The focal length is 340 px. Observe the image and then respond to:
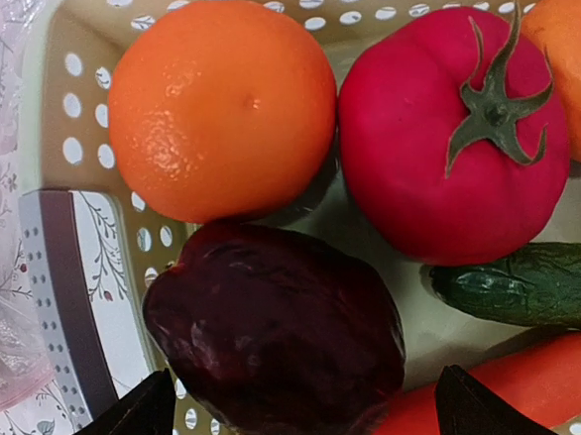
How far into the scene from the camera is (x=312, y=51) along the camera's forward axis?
0.269 feet

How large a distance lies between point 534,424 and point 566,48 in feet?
0.378

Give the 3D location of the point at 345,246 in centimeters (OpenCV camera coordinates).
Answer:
(2.3, 1.2, 13.9)

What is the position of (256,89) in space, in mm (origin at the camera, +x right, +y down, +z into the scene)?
(-8, -30, 76)

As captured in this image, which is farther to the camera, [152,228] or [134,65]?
[152,228]

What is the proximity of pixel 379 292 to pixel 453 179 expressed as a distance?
4.0 centimetres

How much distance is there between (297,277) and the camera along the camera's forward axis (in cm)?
8.3

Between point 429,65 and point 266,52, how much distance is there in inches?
1.61

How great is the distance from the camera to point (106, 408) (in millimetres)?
72

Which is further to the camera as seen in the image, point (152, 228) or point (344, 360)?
point (152, 228)

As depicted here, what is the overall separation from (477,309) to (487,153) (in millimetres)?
62

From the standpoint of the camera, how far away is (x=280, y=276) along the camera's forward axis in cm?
8.2

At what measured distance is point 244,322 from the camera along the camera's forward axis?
7.6cm

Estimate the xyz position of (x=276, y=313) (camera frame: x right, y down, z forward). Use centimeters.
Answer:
(-0.3, 2.3, 7.8)

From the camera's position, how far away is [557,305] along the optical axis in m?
0.094

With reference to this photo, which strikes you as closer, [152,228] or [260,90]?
[260,90]

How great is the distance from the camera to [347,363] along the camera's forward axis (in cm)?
7.8

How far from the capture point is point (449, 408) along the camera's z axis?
0.080 metres

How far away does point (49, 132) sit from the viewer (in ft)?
0.244

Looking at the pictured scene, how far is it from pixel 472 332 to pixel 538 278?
0.046 metres

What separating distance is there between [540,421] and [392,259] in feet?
0.314
